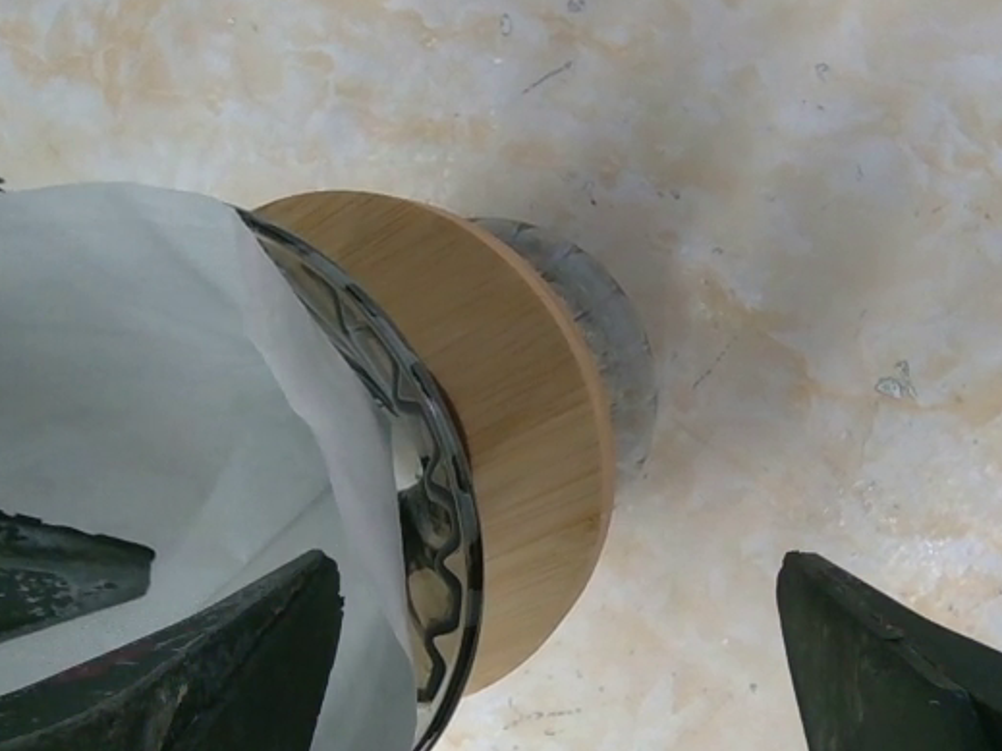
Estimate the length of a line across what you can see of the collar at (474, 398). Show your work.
True size ≈ 9.5 cm
Edges: (388, 198), (567, 611)
Size in pixels = sqrt((567 - 388)^2 + (611 - 198)^2) = 450 px
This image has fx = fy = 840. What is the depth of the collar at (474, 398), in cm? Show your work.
Distance = focal length * true size / size in pixels = 840 * 9.5 / 450 = 17.7 cm
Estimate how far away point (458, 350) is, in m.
0.175
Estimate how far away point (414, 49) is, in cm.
27.6
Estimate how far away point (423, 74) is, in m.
0.277
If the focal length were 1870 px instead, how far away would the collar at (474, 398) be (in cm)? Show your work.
Distance = focal length * true size / size in pixels = 1870 * 9.5 / 450 = 39.5 cm
